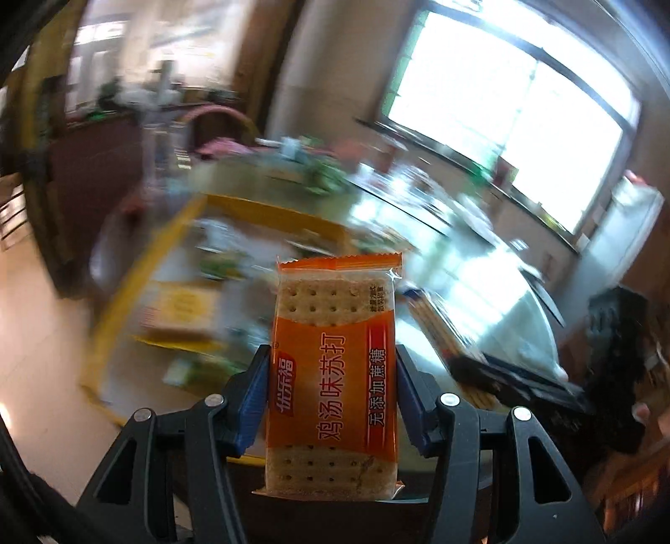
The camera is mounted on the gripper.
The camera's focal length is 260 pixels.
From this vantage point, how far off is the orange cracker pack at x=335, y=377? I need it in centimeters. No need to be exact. 10
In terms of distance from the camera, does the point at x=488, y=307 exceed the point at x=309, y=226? yes
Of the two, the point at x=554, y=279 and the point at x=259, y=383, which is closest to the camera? point at x=259, y=383
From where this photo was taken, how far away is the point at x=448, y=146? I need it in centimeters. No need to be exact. 144
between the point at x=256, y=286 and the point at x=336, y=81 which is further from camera point at x=336, y=81
